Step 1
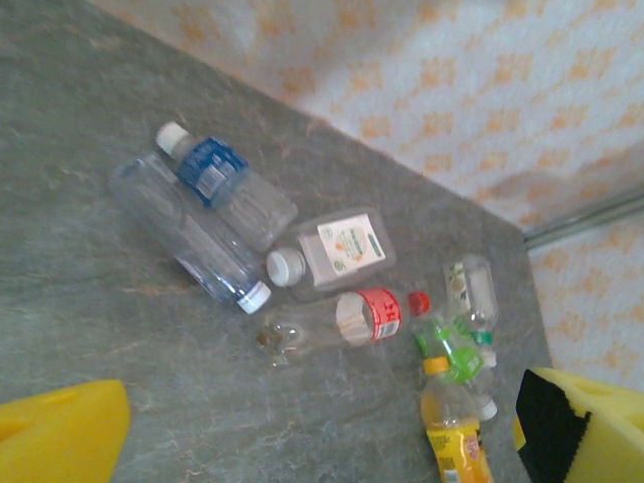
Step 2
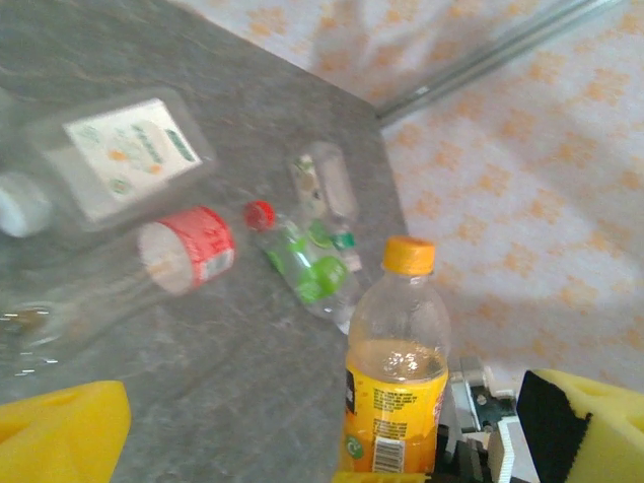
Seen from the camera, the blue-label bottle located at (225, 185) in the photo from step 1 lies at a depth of 38.9 cm.
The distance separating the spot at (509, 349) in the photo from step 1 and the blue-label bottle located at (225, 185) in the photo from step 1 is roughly 55.6 cm.
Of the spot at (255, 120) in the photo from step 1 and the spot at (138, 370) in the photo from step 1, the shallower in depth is the spot at (138, 370) in the photo from step 1.
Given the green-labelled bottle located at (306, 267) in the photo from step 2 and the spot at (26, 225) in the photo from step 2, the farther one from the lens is the green-labelled bottle located at (306, 267) in the photo from step 2.
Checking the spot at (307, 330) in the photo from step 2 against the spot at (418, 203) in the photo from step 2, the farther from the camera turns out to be the spot at (418, 203) in the photo from step 2.
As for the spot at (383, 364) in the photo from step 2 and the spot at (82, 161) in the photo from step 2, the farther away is the spot at (82, 161) in the photo from step 2.
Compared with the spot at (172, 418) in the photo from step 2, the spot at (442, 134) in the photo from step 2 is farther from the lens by 42.8 cm.
